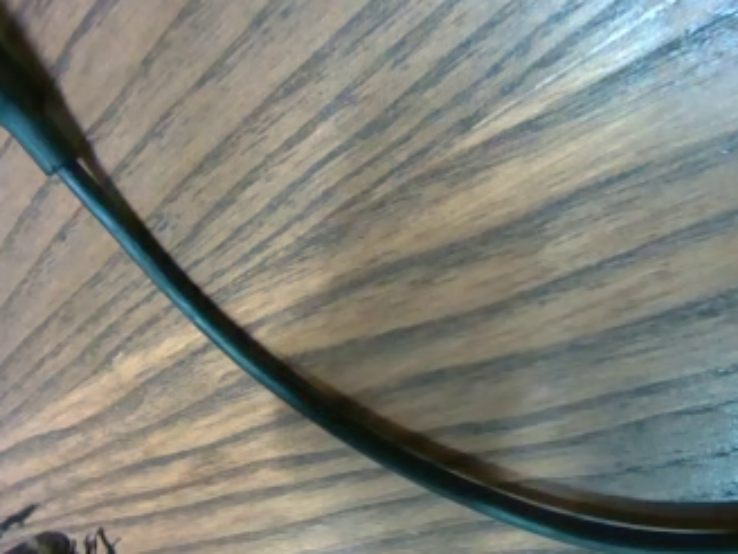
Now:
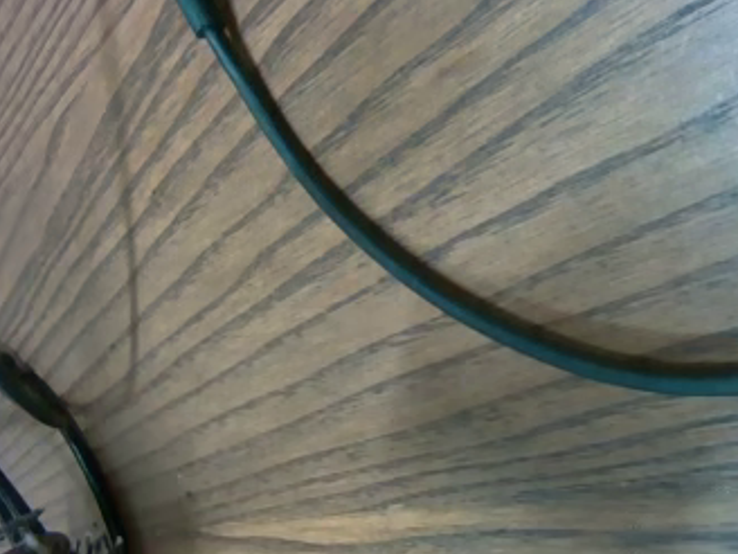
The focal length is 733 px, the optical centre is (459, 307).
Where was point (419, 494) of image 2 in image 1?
[134, 338]
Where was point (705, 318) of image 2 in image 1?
[293, 53]
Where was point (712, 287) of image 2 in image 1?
[289, 17]
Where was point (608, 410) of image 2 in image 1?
[250, 184]
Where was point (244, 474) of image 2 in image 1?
out of view
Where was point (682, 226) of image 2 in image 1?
out of view
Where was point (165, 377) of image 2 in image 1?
out of view
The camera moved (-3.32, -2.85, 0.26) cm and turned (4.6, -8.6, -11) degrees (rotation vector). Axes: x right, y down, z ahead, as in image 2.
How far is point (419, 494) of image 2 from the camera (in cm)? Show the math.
In image 1: (134, 338)
Lens distortion: small
With the camera's turn undone = (134, 338) rotated by (-4.6, 8.6, 11) degrees = (252, 344)
Disparity in x = 252 − 419 = -167 px
Pixels from centre = 252 − 459 = -207 px
Depth = (focal length × move right − pixels from centre × move ahead) / disparity = (733 × (-3.32) − (-207) × 0.26) / (-167) = (-2433.56 − (-53.82)) / (-167) = -2379.74 / (-167) = 14.2 cm
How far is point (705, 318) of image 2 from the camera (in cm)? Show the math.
In image 1: (293, 53)
Lens distortion: small
With the camera's turn undone = (293, 53) rotated by (-4.6, 8.6, 11) degrees = (451, 105)
Disparity in x = 451 − 705 = -254 px
Pixels from centre = 451 − 459 = -8 px
Depth = (focal length × move right − pixels from centre × move ahead) / disparity = (733 × (-3.32) − (-8) × 0.26) / (-254) = (-2433.56 − (-2.08)) / (-254) = -2431.48 / (-254) = 9.6 cm
